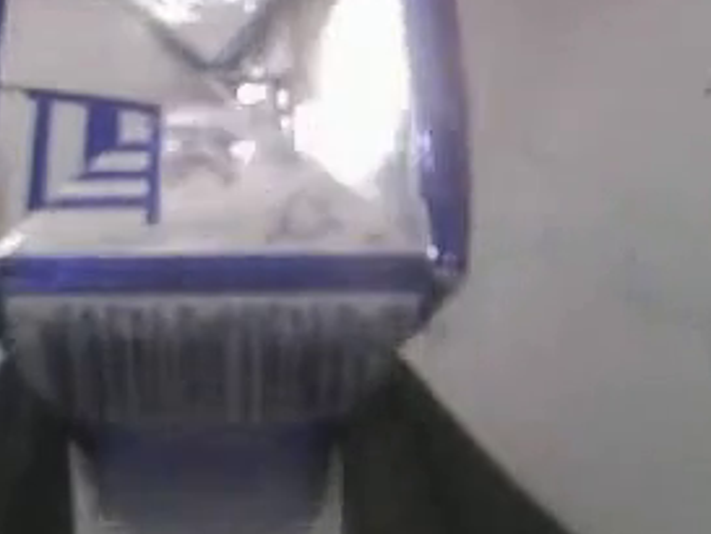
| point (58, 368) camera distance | 3.5 inches |
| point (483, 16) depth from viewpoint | 13.9 inches |
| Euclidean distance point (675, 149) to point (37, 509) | 11.4 inches |
